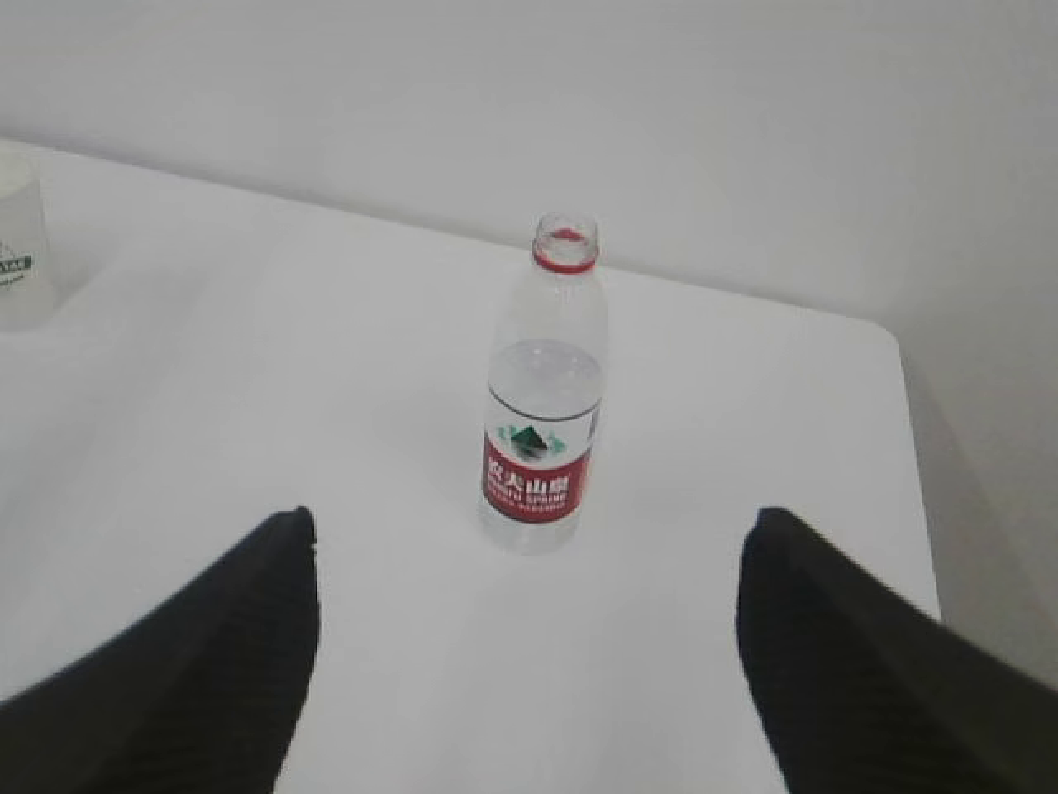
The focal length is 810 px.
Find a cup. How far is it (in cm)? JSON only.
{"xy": [27, 293], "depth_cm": 60.5}
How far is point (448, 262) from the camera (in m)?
0.71
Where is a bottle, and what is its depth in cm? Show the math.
Pixel: (549, 351)
Edges: (488, 378), (603, 389)
Apparent size = sqrt((603 - 488)^2 + (389 - 378)^2) = 116 px
Real size: about 6.1 cm
Depth = focal length * real size / apparent size = 810 * 6.1 / 116 = 42.6 cm
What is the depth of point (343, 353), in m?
0.61
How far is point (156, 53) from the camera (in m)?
0.75
